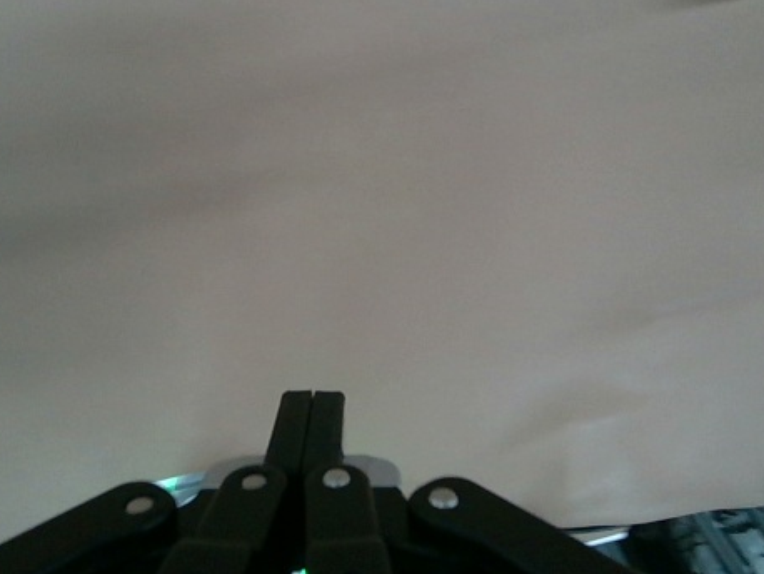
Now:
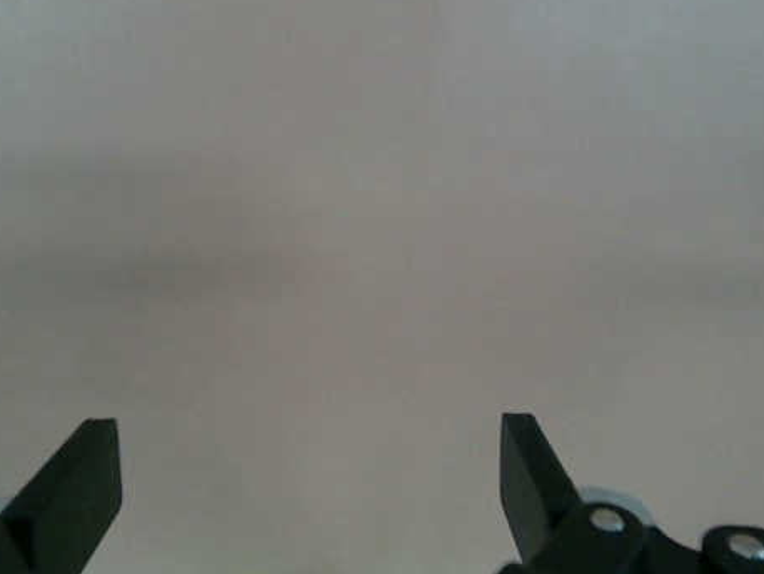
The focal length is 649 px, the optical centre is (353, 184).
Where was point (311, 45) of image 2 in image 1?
out of view
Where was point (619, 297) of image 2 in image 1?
[467, 79]
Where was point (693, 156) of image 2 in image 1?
out of view
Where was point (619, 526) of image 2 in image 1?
on the gripper
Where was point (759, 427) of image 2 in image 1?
[655, 188]
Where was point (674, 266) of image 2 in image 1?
[527, 24]
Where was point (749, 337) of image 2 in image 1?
[630, 90]
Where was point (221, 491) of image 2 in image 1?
[80, 396]
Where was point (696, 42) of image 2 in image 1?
out of view
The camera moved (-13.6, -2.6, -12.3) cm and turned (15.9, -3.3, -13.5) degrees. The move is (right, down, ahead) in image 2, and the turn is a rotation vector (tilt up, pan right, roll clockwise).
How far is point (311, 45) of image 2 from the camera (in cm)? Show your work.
In image 1: out of view, so can't triangulate
Depth by eye ≈ 56.2 cm
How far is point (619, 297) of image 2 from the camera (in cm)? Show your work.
In image 1: (467, 79)
Lens distortion: small
Without the rotation = (467, 79) rotated by (-15.9, 3.3, 13.5) degrees = (506, 293)
Shift in x = 506 - 619 = -113 px
Pixels from centre = 506 - 353 = 153 px
Depth = (focal length * move right - pixels from centre * move ahead) / shift = (649 * (-13.6) - 153 * (-12.3)) / (-113) = (-8826.4 - (-1881.9)) / (-113) = -6944.5 / (-113) = 61.5 cm
